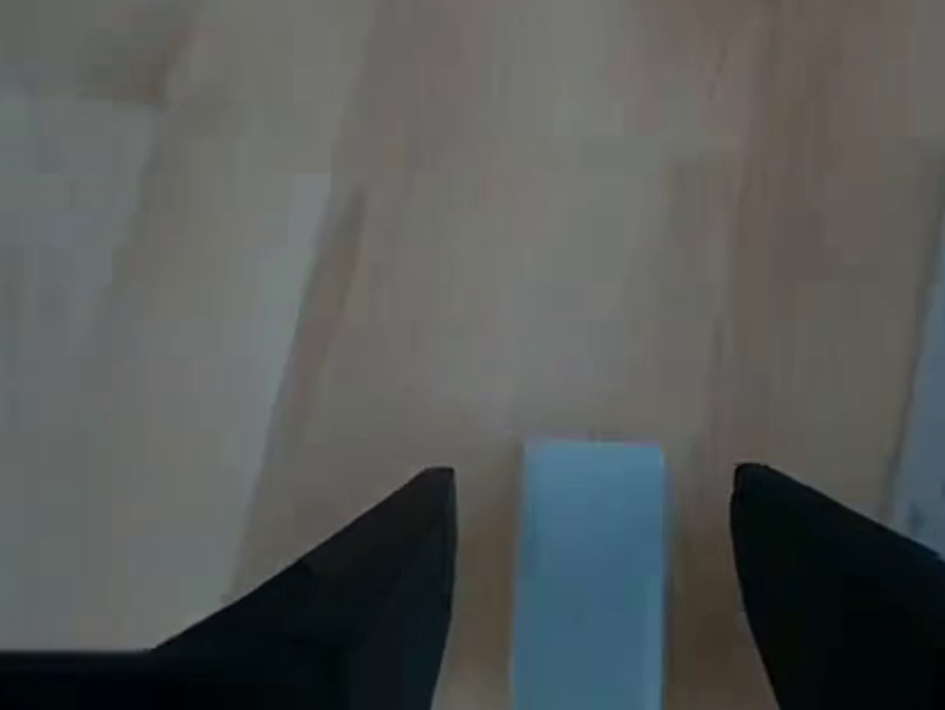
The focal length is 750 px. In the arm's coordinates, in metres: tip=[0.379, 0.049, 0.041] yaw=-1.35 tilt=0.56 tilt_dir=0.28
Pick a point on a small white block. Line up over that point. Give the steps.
Small white block: at (587, 571)
Going straight down, the gripper lands at: (594, 496)
Offset right in the picture ≈ -0.001 m
Offset up in the picture ≈ -0.011 m
Picture right, in the arm's axes = (cos(yaw), sin(yaw)) = (cos(-1.35), sin(-1.35)) = (0.219, -0.976)
Picture up, in the arm's axes = (-sin(yaw), cos(yaw)) = (0.976, 0.219)
Move = offset right × picture right + offset up × picture up = -0.001 × (0.219, -0.976) + (-0.011) × (0.976, 0.219) = (-0.011, -0.001) m
New position = tip + move = (0.379, 0.049) + (-0.011, -0.001) = (0.368, 0.048) m
Length of the move = √((-0.011)² + (-0.001)²) = 0.011 m
Lined up to begin with (within 0.02 m)? 0.011 < 0.02, so yes
